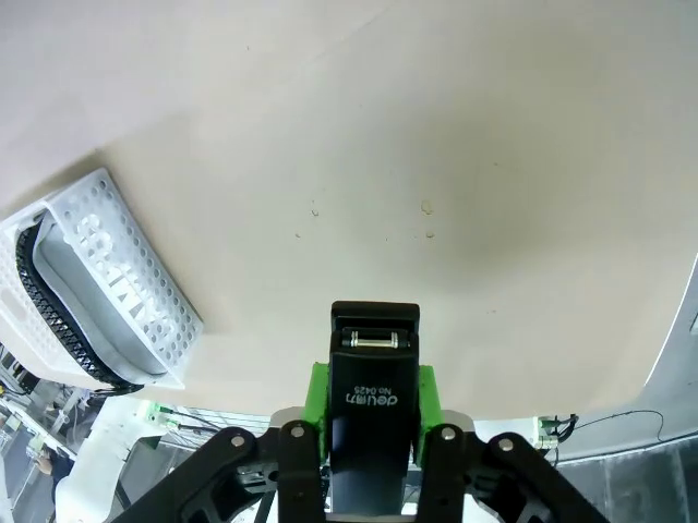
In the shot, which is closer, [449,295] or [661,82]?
[661,82]

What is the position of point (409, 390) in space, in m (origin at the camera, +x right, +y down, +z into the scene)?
(0.020, 0.035, 0.116)

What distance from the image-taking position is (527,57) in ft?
0.584

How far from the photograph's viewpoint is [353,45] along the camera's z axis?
197mm

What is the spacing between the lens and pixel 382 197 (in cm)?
25.6

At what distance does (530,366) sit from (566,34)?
10.92 inches

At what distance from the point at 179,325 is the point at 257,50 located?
0.238m

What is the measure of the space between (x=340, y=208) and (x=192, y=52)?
146 millimetres

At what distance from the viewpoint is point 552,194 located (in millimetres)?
226

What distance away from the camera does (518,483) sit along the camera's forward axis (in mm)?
84

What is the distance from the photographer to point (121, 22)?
20.6cm

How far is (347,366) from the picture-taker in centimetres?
11.8

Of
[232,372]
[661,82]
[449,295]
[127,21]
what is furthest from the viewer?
[232,372]

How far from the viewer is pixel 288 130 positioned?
0.782 ft

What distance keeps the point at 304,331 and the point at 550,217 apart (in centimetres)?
22.9

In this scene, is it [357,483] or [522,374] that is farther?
[522,374]

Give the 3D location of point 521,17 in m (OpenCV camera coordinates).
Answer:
(0.095, -0.135, 0.164)

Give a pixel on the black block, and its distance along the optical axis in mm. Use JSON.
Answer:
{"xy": [374, 354], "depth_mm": 117}
